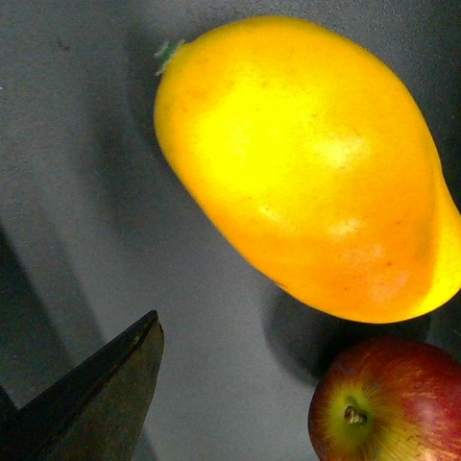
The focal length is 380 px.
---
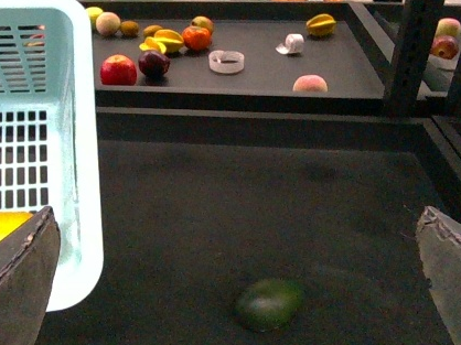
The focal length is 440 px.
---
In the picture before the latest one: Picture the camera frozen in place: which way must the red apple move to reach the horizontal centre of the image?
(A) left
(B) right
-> (A) left
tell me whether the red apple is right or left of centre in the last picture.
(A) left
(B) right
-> (A) left
